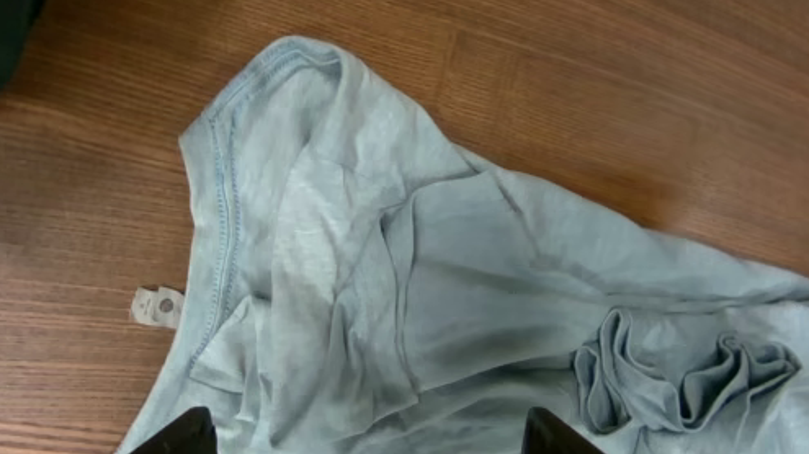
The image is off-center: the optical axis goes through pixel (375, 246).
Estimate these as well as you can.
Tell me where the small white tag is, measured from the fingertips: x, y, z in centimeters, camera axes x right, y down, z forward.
(-9.8, -0.6, 14.4)

